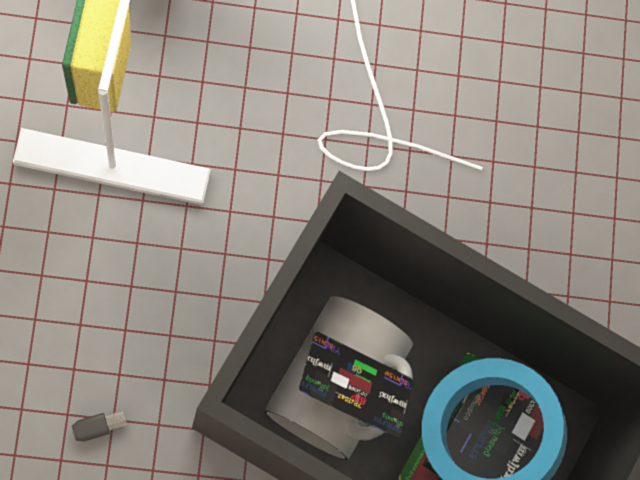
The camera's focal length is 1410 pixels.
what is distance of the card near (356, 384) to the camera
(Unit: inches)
around 41.1 inches
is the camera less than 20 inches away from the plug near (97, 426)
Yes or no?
no
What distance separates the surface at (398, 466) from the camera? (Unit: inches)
around 45.2 inches
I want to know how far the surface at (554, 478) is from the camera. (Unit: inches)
around 45.6 inches
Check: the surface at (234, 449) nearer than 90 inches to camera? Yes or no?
yes
